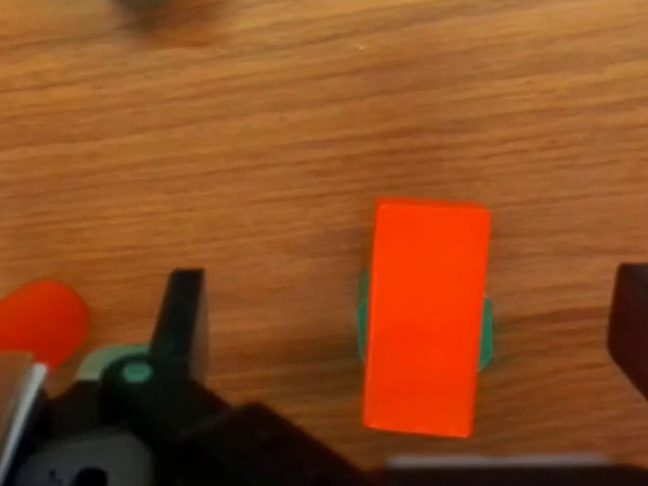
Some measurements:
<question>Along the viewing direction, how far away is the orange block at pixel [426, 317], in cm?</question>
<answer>19.1 cm</answer>
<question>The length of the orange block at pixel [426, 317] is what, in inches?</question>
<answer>2.4 in</answer>
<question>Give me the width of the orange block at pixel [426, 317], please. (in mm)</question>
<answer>28 mm</answer>
